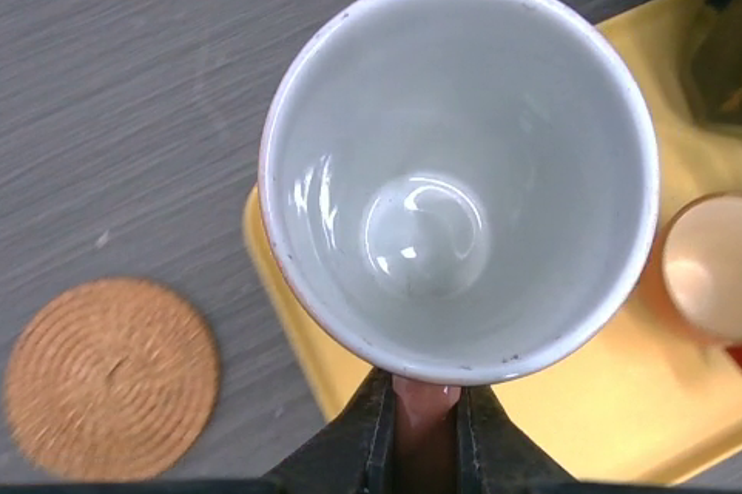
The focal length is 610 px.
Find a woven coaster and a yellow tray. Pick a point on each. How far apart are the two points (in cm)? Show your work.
Woven coaster: at (111, 378), depth ≈ 28.2 cm
Yellow tray: at (616, 403), depth ≈ 29.3 cm
Difference across the image ≈ 24.0 cm
Depth difference = 29.3 − 28.2 = 1.1 cm
Total distance = √(difference across the image² + depth difference²) = √(24.0² + 1.1²) = 24.0 cm
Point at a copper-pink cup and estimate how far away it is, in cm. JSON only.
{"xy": [460, 172], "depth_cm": 13.5}
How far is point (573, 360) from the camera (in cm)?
29.6
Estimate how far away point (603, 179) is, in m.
0.107
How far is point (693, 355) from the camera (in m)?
0.298
